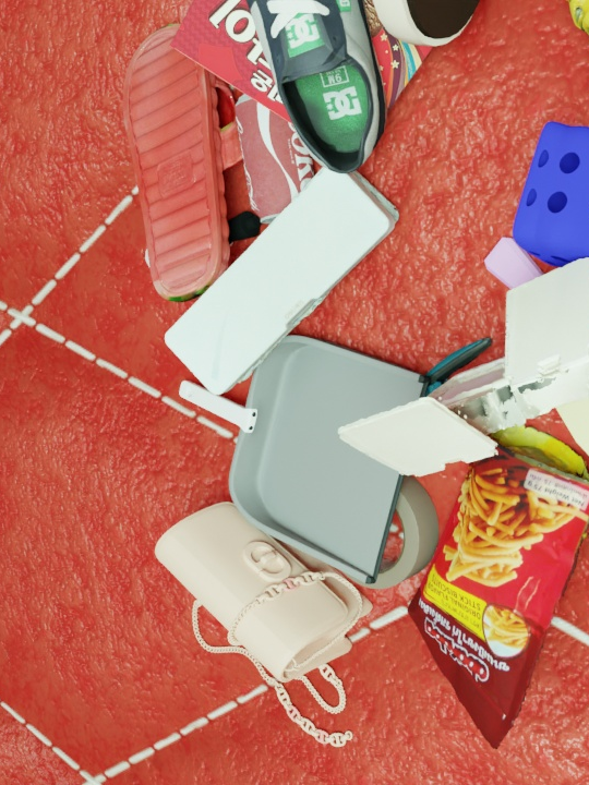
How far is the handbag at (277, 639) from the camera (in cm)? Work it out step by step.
Opposite edges: (156, 542), (346, 699)
True size across the line of sight ≈ 20.6 cm
Size in pixels = √((346 - 156)² + (699 - 542)²) = 246 px
Focal length ≈ 1000 px
Distance from the camera = focal length · true size / size in pixels = 1000 · 20.6 / 246 = 83.7 cm
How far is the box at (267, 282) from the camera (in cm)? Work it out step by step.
Opposite edges: (372, 185), (190, 371)
True size across the line of sight ≈ 19.8 cm
Size in pixels = √((372 - 190)² + (371 - 185)²) = 260 px
Distance from the camera = focal length · true size / size in pixels = 1000 · 19.8 / 260 = 76.2 cm
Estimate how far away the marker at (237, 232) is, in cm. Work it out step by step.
Opposite edges: (146, 259), (261, 220)
True size across the line of sight ≈ 10.4 cm
Size in pixels = √((261 - 146)² + (259 - 220)²) = 121 px
Distance from the camera = focal length · true size / size in pixels = 1000 · 10.4 / 121 = 86.0 cm
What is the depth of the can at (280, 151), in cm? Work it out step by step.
Opposite edges: (247, 95), (268, 224)
True size across the line of sight ≈ 10.3 cm
Size in pixels = √((268 - 247)² + (224 - 95)²) = 131 px
Distance from the camera = focal length · true size / size in pixels = 1000 · 10.3 / 131 = 78.6 cm
